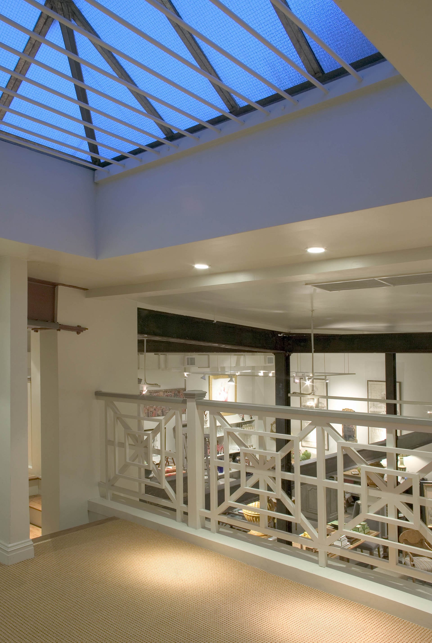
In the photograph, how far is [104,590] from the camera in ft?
8.63

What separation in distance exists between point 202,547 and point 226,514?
4.48m

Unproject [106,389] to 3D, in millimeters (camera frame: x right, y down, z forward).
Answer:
(-1021, 636, 4328)

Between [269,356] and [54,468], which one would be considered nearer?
[54,468]

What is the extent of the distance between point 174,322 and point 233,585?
11.0 ft

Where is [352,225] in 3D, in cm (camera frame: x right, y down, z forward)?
(65, -46, 221)

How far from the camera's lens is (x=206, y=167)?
97.0 inches

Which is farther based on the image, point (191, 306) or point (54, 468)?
point (191, 306)

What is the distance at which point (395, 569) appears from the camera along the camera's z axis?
7.94 feet

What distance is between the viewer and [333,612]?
7.71ft

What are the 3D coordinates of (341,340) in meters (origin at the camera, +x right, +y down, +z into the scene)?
(2.13, 0.32, 7.82)

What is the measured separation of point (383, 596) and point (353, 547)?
4.88 metres

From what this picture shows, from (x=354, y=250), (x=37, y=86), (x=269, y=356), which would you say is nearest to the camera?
(x=37, y=86)

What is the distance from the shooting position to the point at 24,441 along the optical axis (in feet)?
9.98

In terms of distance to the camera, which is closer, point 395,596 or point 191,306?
point 395,596

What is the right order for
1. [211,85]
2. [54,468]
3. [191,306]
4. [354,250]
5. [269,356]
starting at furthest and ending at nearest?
[269,356] > [191,306] > [54,468] > [354,250] > [211,85]

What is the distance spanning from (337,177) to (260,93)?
1.93ft

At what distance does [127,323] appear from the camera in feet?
15.2

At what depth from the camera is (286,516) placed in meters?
2.84

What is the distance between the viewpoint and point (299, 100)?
2.10 metres

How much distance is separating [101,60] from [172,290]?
1.83 m

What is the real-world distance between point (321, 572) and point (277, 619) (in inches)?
16.8

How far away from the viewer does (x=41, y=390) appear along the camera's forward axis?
13.2 feet
